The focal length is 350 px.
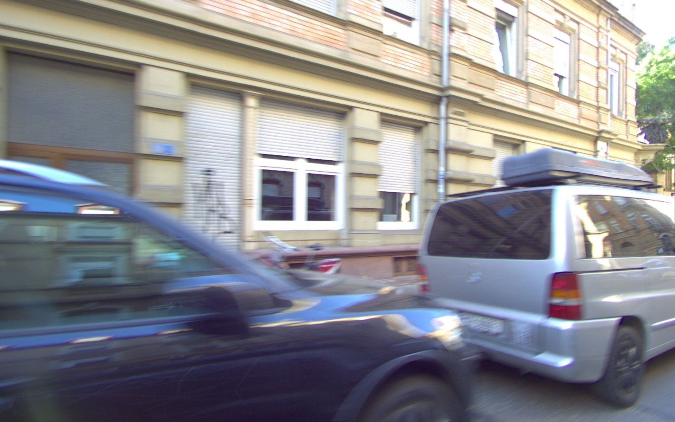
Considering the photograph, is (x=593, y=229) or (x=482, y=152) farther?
(x=482, y=152)

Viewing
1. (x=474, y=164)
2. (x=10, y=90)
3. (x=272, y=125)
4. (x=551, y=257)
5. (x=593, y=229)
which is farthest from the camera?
(x=474, y=164)

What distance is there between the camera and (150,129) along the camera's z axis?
5.10 meters

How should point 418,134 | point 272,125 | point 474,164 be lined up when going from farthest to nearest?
point 474,164 → point 418,134 → point 272,125

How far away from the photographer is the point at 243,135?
5.98 metres

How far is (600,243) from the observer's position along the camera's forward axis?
301cm

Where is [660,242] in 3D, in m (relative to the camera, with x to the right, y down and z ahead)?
(3.62, 0.31, 3.91)

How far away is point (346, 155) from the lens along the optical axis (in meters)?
6.92

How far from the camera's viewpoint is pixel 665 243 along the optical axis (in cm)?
390

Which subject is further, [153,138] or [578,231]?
[153,138]

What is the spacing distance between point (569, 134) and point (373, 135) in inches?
309

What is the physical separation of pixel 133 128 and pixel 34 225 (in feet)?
15.3

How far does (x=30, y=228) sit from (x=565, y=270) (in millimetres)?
3220

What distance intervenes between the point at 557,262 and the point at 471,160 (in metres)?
6.32

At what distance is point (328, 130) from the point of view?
22.8ft

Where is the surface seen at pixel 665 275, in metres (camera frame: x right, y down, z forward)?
(3.28, 0.60, 3.49)

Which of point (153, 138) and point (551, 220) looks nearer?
point (551, 220)

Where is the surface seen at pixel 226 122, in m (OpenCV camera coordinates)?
(-1.91, -1.48, 5.86)

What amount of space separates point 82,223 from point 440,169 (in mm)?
7507

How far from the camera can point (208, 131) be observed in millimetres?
5760

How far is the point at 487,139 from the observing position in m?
8.83

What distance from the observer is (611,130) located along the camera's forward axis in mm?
11688

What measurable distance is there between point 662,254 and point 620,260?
97 cm
